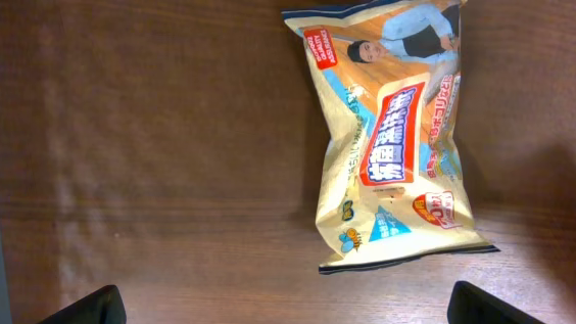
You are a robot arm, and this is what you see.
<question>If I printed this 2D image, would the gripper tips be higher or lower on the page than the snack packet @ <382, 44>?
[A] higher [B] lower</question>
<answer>[B] lower</answer>
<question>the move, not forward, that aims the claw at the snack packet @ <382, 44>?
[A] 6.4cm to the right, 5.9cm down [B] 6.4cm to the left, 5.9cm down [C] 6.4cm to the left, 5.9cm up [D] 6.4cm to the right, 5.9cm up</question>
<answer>[D] 6.4cm to the right, 5.9cm up</answer>
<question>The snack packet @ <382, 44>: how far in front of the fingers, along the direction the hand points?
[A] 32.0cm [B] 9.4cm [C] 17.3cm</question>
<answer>[C] 17.3cm</answer>
